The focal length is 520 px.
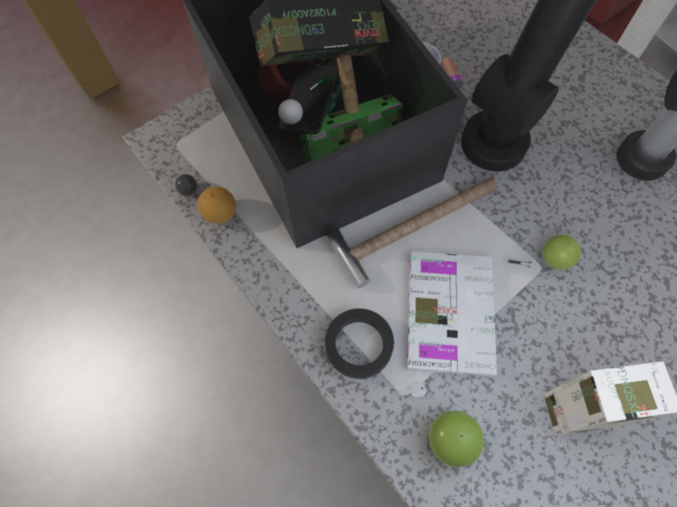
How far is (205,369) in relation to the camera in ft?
5.460

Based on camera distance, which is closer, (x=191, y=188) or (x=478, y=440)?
(x=478, y=440)

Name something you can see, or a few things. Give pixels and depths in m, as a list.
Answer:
- box (611, 398): 0.633 m
- ball (290, 111): 0.841 m
- book (451, 314): 0.842 m

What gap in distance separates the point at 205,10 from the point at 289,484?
1265mm

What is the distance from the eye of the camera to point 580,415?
0.690 metres

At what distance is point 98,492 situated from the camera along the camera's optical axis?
4.984 feet

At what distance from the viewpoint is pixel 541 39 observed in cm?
75.8

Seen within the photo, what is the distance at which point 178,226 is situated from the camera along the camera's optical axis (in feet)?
6.171

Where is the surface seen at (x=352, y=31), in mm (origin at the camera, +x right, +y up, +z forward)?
(22, 356, 835)

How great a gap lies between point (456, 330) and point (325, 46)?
1.622 feet

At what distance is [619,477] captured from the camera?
754 millimetres

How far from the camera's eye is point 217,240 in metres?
0.923

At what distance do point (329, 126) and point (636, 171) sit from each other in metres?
0.564

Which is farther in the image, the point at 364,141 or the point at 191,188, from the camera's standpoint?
the point at 191,188

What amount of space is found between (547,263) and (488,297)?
0.394 ft

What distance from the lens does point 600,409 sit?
0.635m

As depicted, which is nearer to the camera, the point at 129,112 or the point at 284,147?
the point at 284,147

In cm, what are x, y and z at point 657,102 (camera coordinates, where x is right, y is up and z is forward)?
(63.5, 30.1, 103.7)
